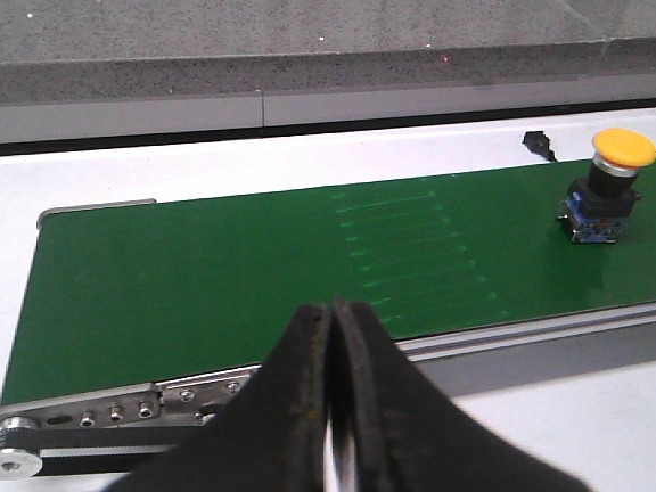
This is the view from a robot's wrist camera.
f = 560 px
1. Out of the surface at (331, 436) and the surface at (289, 408), which one is the farther away?
[A] the surface at (289, 408)
[B] the surface at (331, 436)
[B]
2. How much further from the camera does the surface at (193, 120) appear to be than the surface at (572, 214)?
[A] 29 centimeters
[B] 19 centimeters
[C] 46 centimeters
[B]
3. What's the camera depth reading for the surface at (201, 329)?
[A] 16 centimeters
[B] 33 centimeters
[C] 66 centimeters
[B]
4. For this image, determine the depth of the surface at (540, 335).
[A] 35 centimeters
[B] 5 centimeters
[C] 10 centimeters
[D] 19 centimeters
[A]
